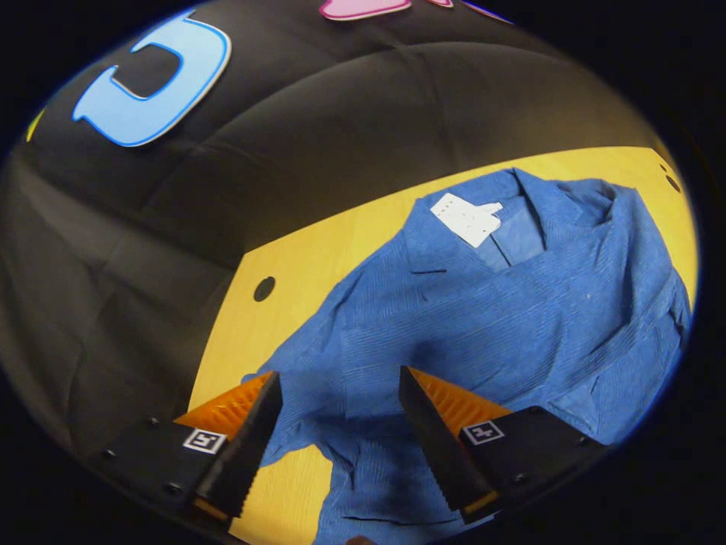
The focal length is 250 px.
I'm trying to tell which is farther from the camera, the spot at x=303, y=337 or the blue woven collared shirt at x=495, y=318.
Farther: the spot at x=303, y=337
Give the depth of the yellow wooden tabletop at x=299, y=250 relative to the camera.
Maybe 42.6 centimeters.
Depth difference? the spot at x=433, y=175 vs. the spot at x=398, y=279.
Something like 9.6 centimeters.
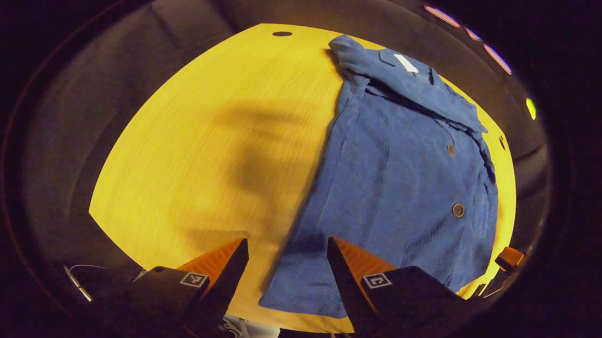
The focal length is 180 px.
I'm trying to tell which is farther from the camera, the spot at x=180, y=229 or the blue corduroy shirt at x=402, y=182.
Farther: the blue corduroy shirt at x=402, y=182
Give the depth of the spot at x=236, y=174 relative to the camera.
Maybe 17.1 centimeters.
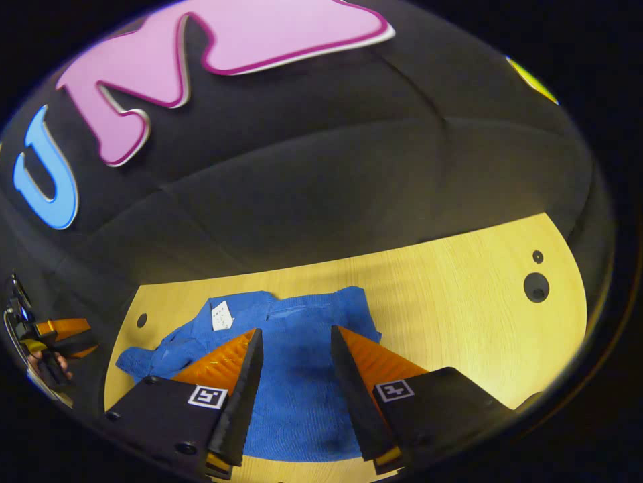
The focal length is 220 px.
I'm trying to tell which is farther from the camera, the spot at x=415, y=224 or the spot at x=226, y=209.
Farther: the spot at x=415, y=224
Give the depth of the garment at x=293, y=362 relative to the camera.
Maybe 23.7 centimeters.
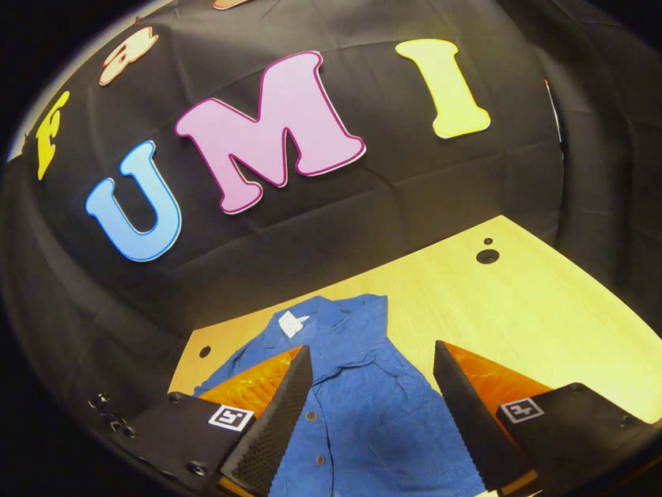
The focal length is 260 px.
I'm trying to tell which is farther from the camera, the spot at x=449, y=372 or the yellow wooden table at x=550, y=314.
Farther: the yellow wooden table at x=550, y=314
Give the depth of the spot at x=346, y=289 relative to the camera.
Maybe 66.1 centimeters.
